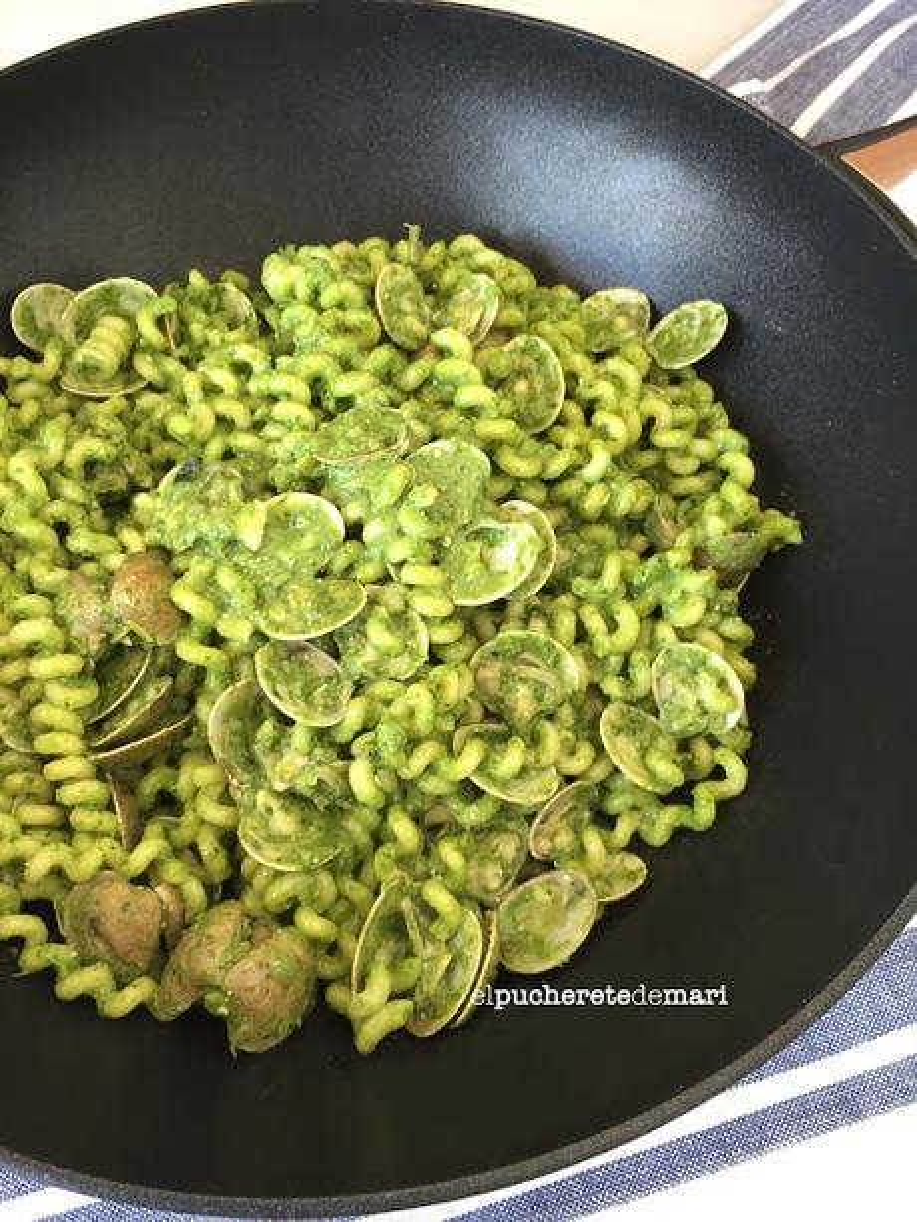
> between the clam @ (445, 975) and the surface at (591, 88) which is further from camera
the surface at (591, 88)
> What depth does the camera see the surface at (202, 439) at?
47.7 cm
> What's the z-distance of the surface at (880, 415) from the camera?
47.7 cm
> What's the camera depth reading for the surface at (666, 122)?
51.7 cm
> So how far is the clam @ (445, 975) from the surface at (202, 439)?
15.8 cm
